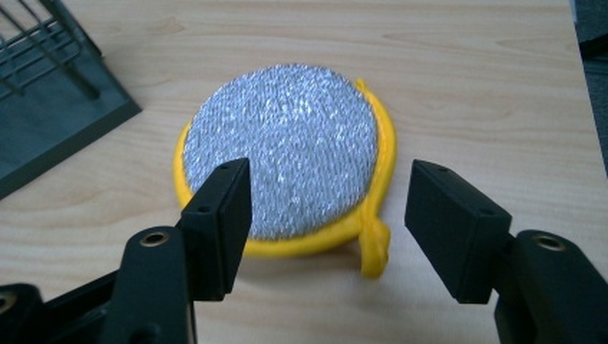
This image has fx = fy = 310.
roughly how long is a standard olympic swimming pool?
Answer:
an olympic swimming pool is about 50 metres long.
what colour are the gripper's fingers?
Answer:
black
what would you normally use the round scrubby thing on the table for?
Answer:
scrubbing dishes or surfaces
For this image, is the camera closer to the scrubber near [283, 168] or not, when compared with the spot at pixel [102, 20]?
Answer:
yes
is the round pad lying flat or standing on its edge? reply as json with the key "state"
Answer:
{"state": "lying flat"}
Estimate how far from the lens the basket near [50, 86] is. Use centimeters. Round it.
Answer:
about 23 centimeters
